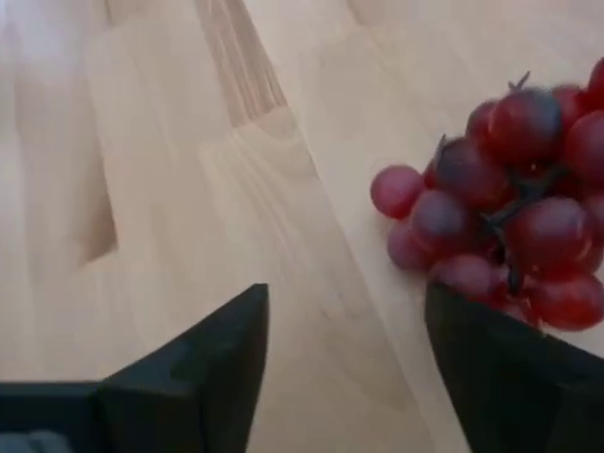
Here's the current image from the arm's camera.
the spot at pixel x=575, y=264-the spot at pixel x=415, y=429 closer to camera	the spot at pixel x=575, y=264
which nearer the spot at pixel x=263, y=334 or the spot at pixel x=14, y=310	the spot at pixel x=263, y=334
3D dist the spot at pixel x=371, y=357 to the spot at pixel x=125, y=374	10 centimeters
